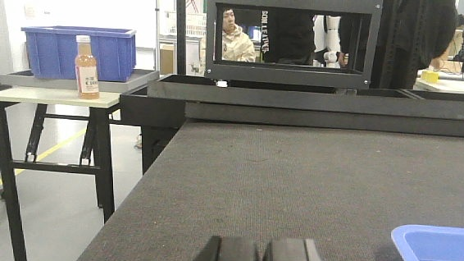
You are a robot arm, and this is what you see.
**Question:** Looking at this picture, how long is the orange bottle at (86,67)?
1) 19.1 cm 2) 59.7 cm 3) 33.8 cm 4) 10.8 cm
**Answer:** 1

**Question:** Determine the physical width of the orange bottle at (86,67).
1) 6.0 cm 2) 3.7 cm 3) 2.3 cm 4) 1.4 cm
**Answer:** 1

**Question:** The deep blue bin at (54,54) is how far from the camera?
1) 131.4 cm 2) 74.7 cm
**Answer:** 1

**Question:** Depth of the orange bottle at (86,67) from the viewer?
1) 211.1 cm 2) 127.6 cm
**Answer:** 2

